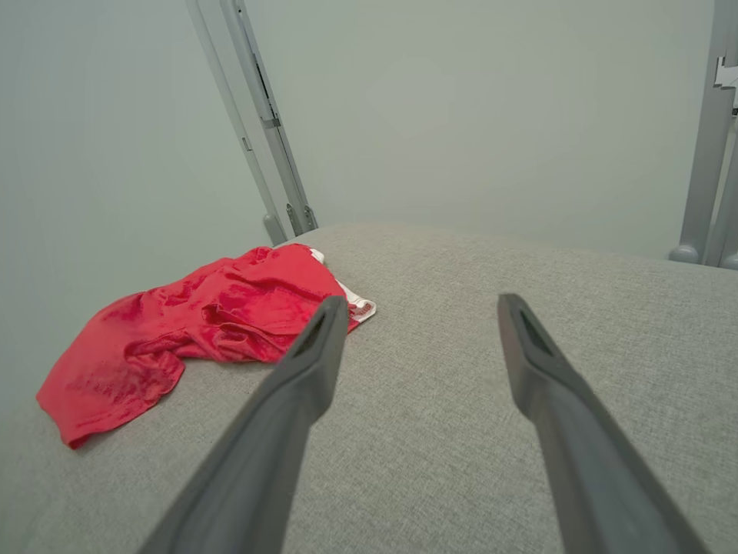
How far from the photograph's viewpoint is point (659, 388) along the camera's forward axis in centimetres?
20.0

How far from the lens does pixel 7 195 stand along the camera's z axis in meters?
0.772

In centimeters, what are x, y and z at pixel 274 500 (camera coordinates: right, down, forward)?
(-1.6, 3.7, 6.5)

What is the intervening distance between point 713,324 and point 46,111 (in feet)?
3.577

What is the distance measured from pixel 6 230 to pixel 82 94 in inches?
12.23

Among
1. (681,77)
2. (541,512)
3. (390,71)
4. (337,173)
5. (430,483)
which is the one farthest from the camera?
(337,173)

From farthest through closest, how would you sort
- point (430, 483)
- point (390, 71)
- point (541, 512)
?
point (390, 71), point (430, 483), point (541, 512)

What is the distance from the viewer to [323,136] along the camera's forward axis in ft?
3.394

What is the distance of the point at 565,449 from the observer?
6.4 cm

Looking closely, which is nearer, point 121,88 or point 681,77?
point 681,77

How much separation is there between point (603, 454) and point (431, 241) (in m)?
0.416

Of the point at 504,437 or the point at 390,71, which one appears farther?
the point at 390,71

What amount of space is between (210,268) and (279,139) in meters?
0.766

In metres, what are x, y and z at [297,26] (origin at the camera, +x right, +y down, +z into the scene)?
(-0.168, -0.595, 0.907)

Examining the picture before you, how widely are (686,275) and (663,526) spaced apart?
1.121 feet

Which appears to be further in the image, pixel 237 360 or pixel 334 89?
pixel 334 89

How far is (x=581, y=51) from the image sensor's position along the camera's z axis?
1.725 feet

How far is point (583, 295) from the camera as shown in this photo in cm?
29.4

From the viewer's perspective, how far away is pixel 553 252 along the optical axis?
0.379 meters

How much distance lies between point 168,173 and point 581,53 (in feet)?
2.985

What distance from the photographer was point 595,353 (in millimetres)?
235

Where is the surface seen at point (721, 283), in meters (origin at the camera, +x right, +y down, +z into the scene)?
(0.287, 0.005, 0.276)

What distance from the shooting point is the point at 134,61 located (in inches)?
33.84
